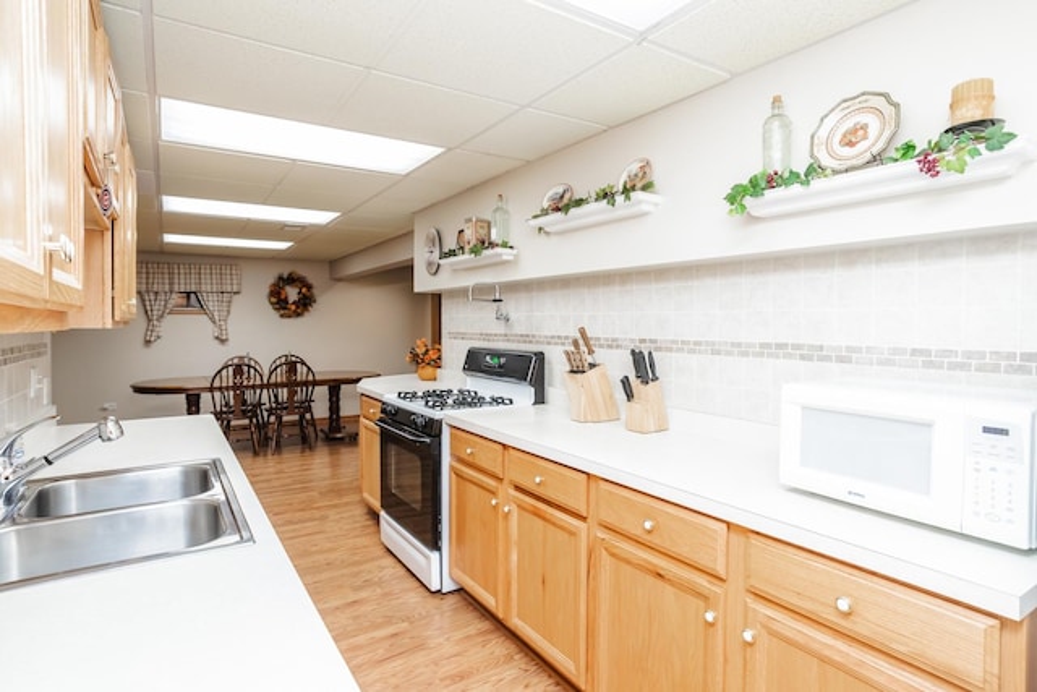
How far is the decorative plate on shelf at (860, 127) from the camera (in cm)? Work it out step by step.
Edges: (811, 133), (896, 132)
True span ≈ 23.5 cm
Span in pixels = √((896 - 811)² + (133 - 132)²) = 85 px
Focal length ≈ 560 px
Distance = focal length · true span / span in pixels = 560 · 23.5 / 85 = 154.8 cm
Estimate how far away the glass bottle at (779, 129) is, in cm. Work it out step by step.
Edges: (778, 94), (776, 172)
True span ≈ 23.8 cm
Span in pixels = √((778 - 776)² + (172 - 94)²) = 78 px
Distance = focal length · true span / span in pixels = 560 · 23.8 / 78 = 170.9 cm
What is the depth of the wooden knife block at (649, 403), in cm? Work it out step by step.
Edges: (648, 382), (648, 433)
True span ≈ 19.8 cm
Span in pixels = 433 - 382 = 51 px
Distance = focal length · true span / span in pixels = 560 · 19.8 / 51 = 217.4 cm
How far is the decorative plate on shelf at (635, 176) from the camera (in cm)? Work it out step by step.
Edges: (618, 180), (653, 180)
True span ≈ 13.6 cm
Span in pixels = 653 - 618 = 35 px
Distance = focal length · true span / span in pixels = 560 · 13.6 / 35 = 217.6 cm
